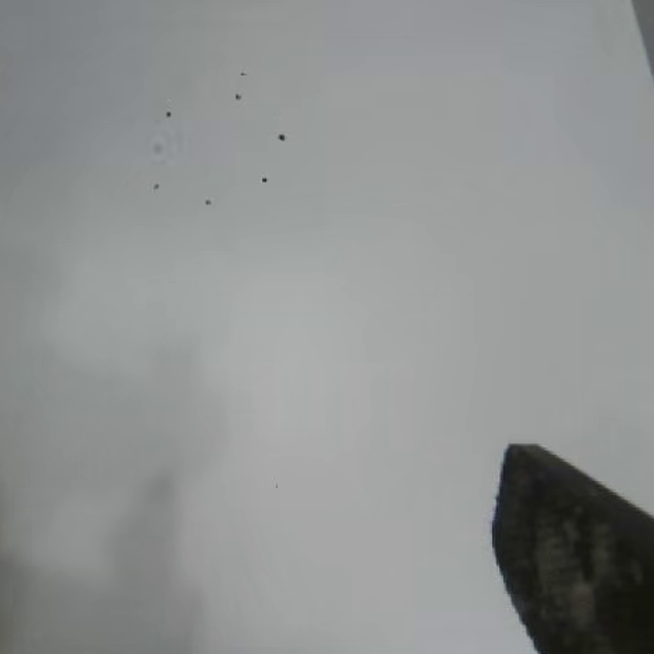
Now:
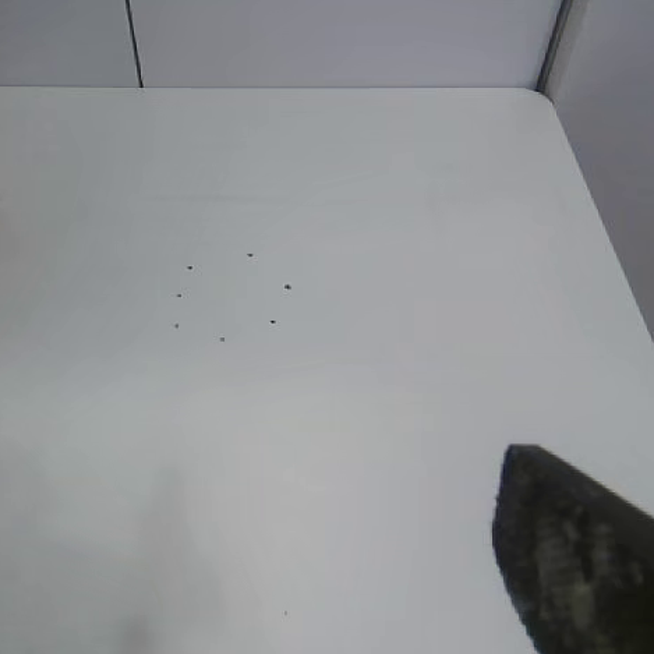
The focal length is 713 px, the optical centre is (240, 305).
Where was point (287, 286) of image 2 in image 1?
[282, 137]
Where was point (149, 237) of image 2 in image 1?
[121, 74]
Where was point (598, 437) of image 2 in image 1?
[620, 308]
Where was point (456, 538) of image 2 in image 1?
[460, 423]
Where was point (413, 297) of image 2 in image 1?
[424, 147]
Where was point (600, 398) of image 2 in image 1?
[625, 263]
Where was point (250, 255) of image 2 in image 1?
[238, 97]
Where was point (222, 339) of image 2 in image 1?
[207, 203]
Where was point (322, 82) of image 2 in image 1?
out of view
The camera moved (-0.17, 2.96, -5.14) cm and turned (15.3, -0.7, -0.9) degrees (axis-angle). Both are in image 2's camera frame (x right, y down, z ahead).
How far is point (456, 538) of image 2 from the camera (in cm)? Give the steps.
In image 1: (460, 423)
Lens distortion: small
With the camera's turn undone = (460, 423) rotated by (-15.3, 0.7, 0.9) degrees = (486, 638)
Parallax in y = 638 - 538 = 100 px
Pixels from centre = 638 - 305 = 333 px
Depth = (focal length × move down - pixels from centre × move ahead) / parallax = (713 × 2.96 - 333 × (-5.14)) / 100 = (2110.48 - (-1711.62)) / 100 = 3822.1 / 100 = 38.2 cm
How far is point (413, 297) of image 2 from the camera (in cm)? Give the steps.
In image 1: (424, 147)
Lens distortion: small
With the camera's turn undone = (424, 147) rotated by (-15.3, 0.7, 0.9) degrees = (430, 343)
Parallax in y = 343 - 297 = 46 px
Pixels from centre = 343 - 305 = 38 px
Depth = (focal length × move down - pixels from centre × move ahead) / parallax = (713 × 2.96 - 38 × (-5.14)) / 46 = (2110.48 - (-195.32)) / 46 = 2305.8 / 46 = 50.1 cm
